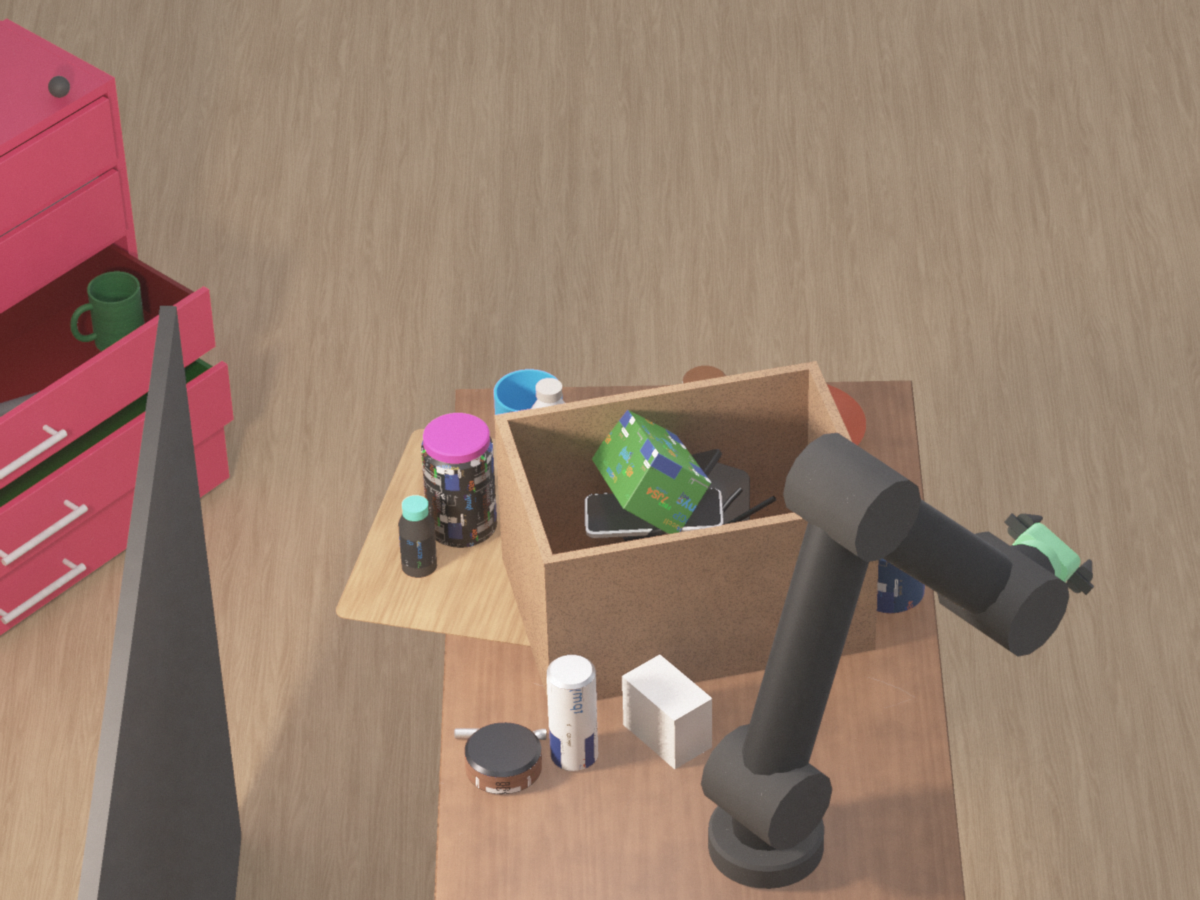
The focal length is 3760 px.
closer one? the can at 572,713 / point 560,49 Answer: the can at 572,713
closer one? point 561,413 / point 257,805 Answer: point 561,413
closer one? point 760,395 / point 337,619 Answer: point 760,395
